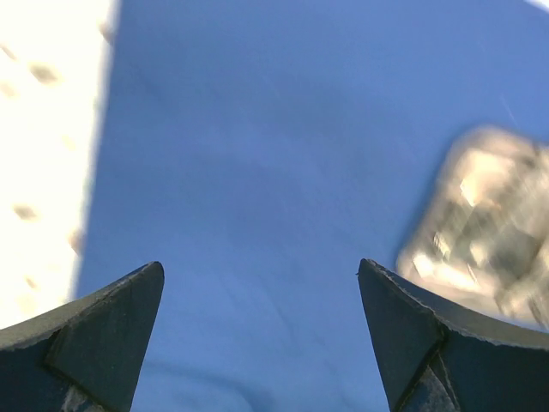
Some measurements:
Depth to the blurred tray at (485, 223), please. approx. 0.304 m
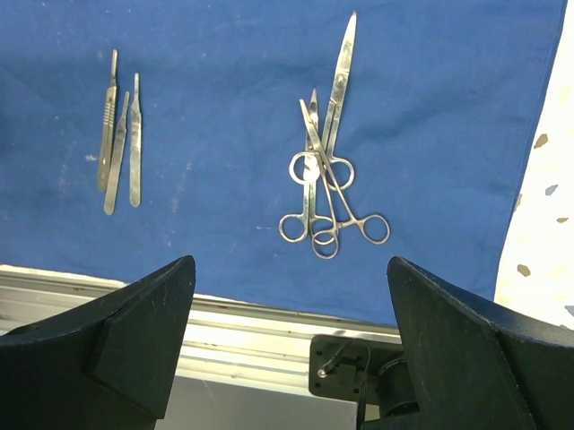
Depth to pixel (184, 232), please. approx. 0.349 m
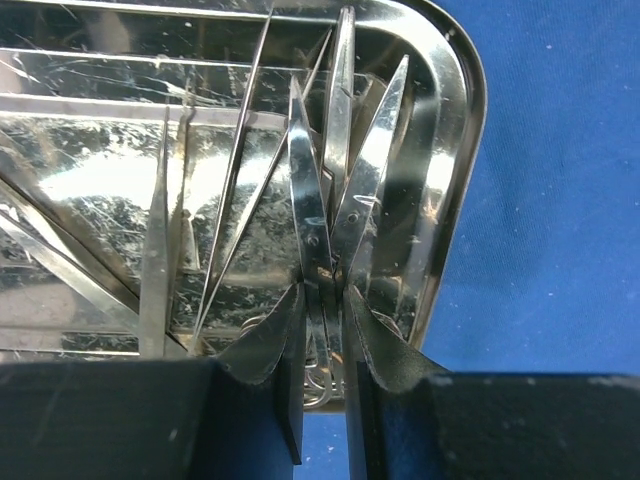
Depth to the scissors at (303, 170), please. approx. 0.120 m
